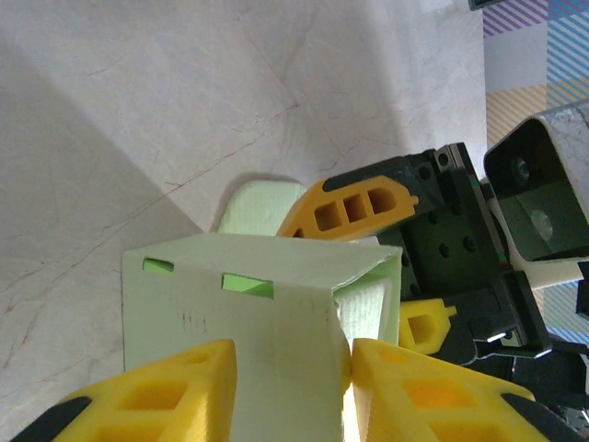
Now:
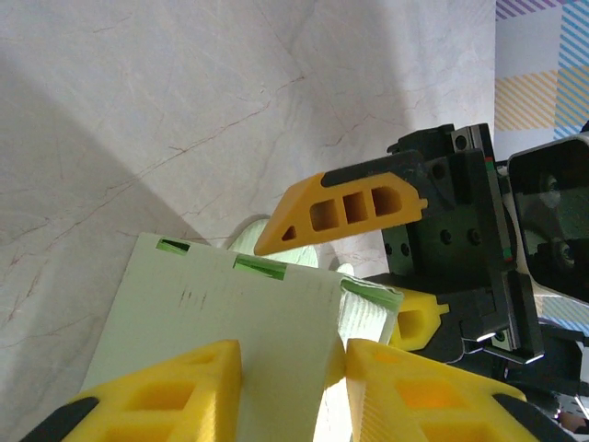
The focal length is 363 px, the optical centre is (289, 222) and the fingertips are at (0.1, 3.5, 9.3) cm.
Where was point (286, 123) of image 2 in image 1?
[281, 151]
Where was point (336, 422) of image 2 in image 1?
out of view
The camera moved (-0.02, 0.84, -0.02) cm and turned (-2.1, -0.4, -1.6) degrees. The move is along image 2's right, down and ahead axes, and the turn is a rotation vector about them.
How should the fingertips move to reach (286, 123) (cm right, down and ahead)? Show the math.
In image 1: (281, 151)
Lens distortion: small
Corrected for the turn = (281, 151) rotated by (2.1, 0.4, 1.6) degrees = (286, 137)
Parallax in y = 137 - 123 = 14 px
Pixels from centre = 137 - 222 = -85 px
Depth = (focal length · move down - pixels from centre · move ahead) / parallax = (363 · 0.84 - (-85) · (-0.02)) / 14 = (304.92 - 1.7) / 14 = 303.22 / 14 = 21.7 cm
Right of the camera = (x - centre x) · depth / focal length = (286 - 289) · 21.7 / 363 = -0.2 cm
Down from the camera = (y - centre y) · depth / focal length = (123 - 222) · 21.7 / 363 = -5.9 cm
From the fingertips = (right, down, depth) - fingertips = (-0.2, -5.9, 21.7) - (0.1, 3.5, 9.3) = (-0.3, -9.4, 12.4) cm
Would closing now pinch that exact spot? no
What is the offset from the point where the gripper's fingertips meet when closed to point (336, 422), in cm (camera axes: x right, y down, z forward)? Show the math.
In image 1: out of view, so can't triangulate
Depth by eye ≈ 8.8 cm
Right of the camera = (x - centre x) · depth / focal length = (336 - 289) · 8.8 / 363 = 1.1 cm
Down from the camera = (y - centre y) · depth / focal length = (422 - 222) · 8.8 / 363 = 4.8 cm
From the fingertips = (right, down, depth) - fingertips = (1.1, 4.8, 8.8) - (0.1, 3.5, 9.3) = (1.0, 1.3, -0.5) cm
Would closing now pinch that exact spot? maybe
